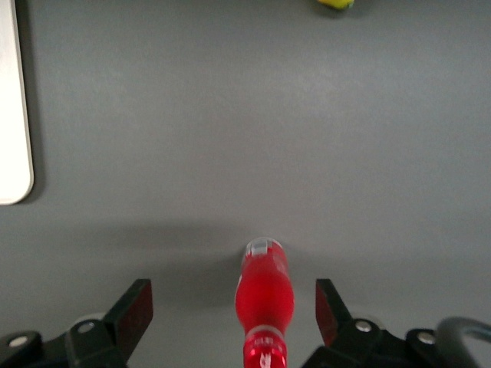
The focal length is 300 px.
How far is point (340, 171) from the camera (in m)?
0.349
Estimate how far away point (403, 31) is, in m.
0.329
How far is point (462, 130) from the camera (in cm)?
33.9
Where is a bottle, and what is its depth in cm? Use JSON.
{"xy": [265, 300], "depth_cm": 22.5}
